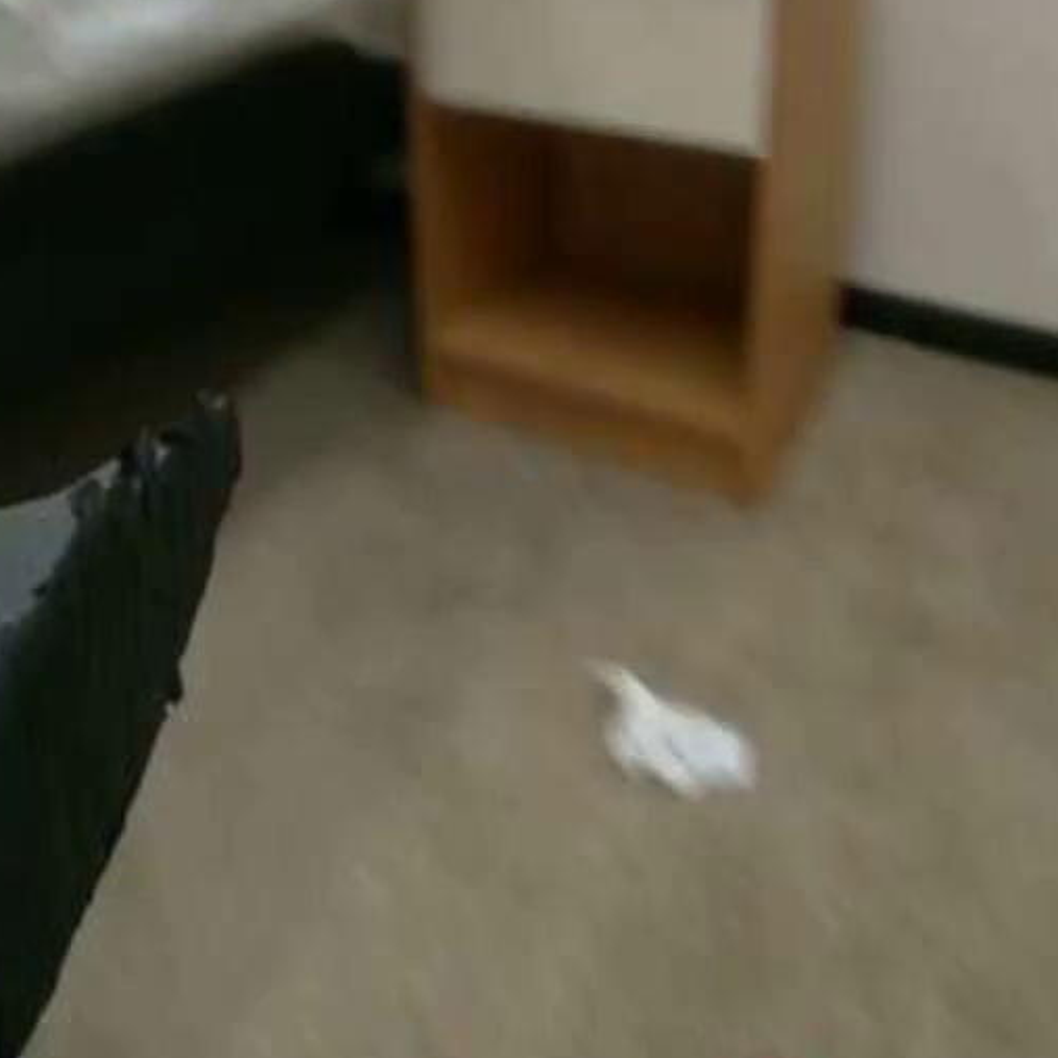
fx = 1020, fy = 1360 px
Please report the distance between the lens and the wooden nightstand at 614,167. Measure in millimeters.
1295 millimeters.

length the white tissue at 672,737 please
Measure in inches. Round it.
5 inches.

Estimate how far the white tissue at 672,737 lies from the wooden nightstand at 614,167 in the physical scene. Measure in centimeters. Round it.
68 centimeters.

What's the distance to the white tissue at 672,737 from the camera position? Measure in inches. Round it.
30 inches.

